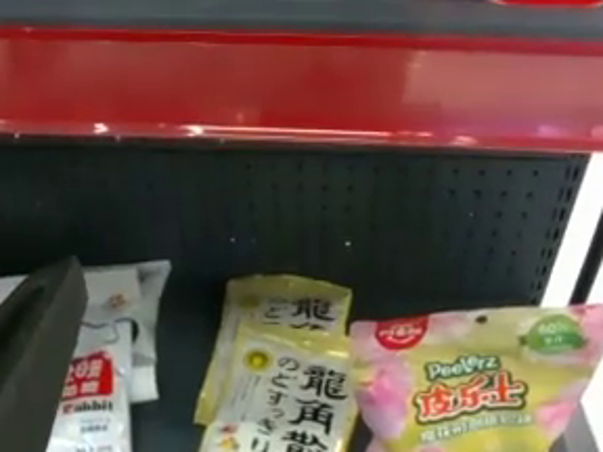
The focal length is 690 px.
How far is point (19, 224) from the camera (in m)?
0.73
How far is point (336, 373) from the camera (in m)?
0.66
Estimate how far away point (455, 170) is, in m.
0.67
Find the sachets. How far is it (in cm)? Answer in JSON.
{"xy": [277, 411], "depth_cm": 62.2}
